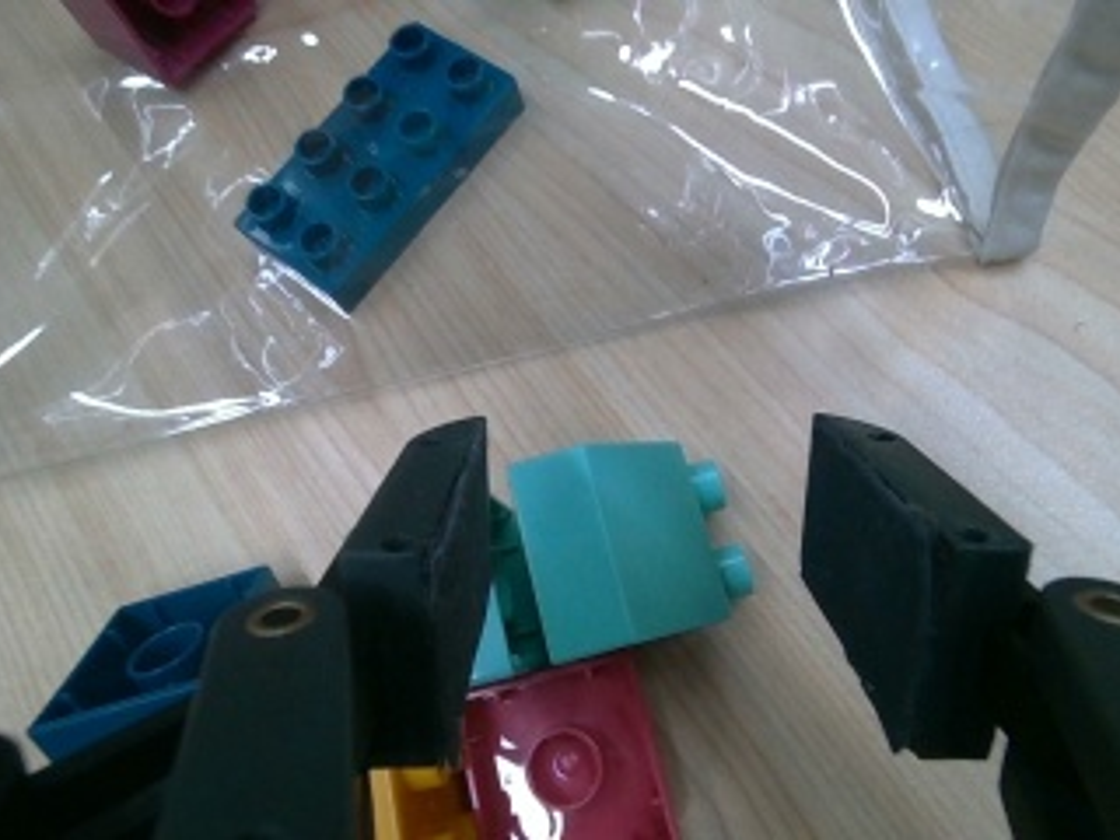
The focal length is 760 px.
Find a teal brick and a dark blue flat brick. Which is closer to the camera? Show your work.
Teal brick: pixel (617, 540), depth ≈ 11.6 cm
Dark blue flat brick: pixel (379, 159), depth ≈ 16.5 cm
Comparison: 11.6 < 16.5
Closer: teal brick
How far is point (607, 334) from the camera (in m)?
0.158
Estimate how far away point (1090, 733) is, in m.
0.055
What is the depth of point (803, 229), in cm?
15.9
